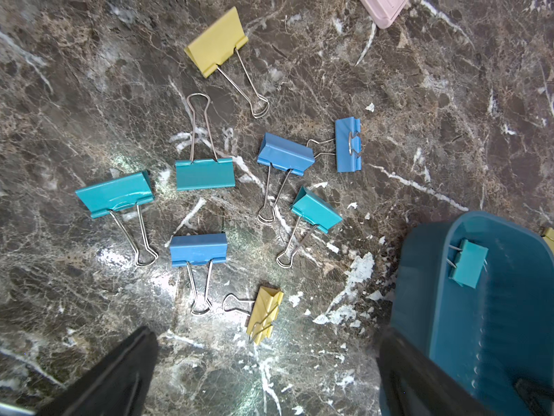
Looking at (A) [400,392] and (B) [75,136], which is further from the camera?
(B) [75,136]

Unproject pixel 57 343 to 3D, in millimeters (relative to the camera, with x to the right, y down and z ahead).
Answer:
(-198, 114, 199)

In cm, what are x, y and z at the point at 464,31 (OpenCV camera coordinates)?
(21.6, -19.2, 28.1)

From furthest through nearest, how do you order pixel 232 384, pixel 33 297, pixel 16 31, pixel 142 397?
pixel 232 384 > pixel 33 297 > pixel 16 31 > pixel 142 397

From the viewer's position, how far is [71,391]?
0.059 meters

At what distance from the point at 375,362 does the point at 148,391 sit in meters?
0.279

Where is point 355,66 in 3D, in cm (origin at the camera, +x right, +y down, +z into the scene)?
(8.1, -13.8, 24.6)

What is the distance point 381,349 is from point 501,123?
0.372m

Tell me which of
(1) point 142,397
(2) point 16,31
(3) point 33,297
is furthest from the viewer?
(3) point 33,297

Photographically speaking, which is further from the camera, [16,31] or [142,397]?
[16,31]

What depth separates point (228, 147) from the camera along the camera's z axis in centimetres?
22.0

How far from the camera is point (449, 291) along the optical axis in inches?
12.38

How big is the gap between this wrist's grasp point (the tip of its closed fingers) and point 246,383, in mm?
220

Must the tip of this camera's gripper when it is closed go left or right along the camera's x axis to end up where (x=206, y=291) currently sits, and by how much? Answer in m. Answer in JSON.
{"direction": "left", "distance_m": 0.066}

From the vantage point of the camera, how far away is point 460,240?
0.294 m

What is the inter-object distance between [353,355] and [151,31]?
39.3cm

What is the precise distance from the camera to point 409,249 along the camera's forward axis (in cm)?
26.0

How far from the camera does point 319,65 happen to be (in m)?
0.234

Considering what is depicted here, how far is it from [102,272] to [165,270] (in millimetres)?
53

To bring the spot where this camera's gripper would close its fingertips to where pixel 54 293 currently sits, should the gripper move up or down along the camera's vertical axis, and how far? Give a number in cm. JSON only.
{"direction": "down", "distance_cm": 1.9}

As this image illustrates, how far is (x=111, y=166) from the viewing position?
0.192 meters

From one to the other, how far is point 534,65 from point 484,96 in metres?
0.090

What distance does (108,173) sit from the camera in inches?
7.58

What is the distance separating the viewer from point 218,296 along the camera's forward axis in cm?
23.9

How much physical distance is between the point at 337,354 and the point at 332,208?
7.10 inches

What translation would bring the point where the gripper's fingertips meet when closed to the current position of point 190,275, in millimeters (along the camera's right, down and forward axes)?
(-79, 11, 126)

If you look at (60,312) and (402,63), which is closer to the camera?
(60,312)
